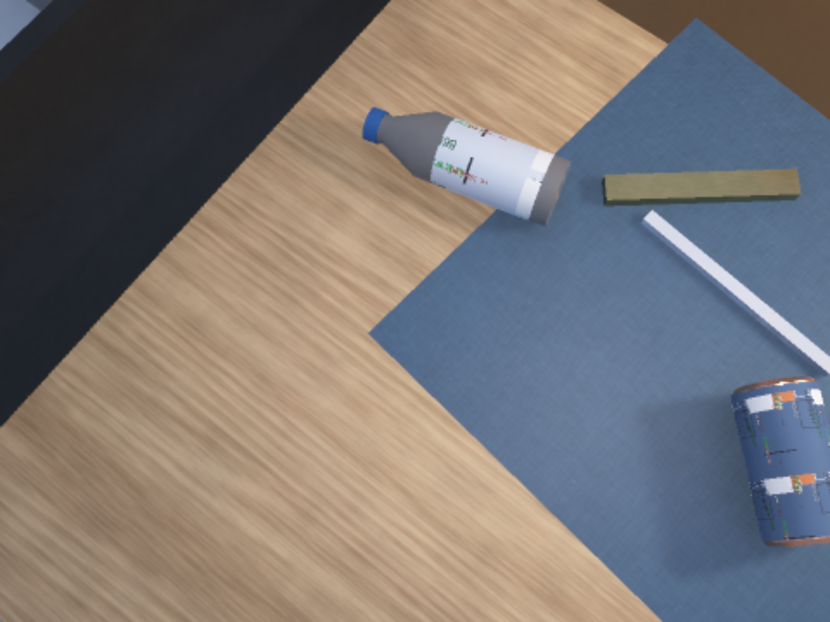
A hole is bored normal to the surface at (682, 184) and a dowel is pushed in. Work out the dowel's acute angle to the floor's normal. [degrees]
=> 0°
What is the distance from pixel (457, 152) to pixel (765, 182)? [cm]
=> 27.8 centimetres
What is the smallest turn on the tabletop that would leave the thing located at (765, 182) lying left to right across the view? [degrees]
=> 1°
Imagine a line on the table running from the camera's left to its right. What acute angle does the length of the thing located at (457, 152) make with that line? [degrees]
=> 24°
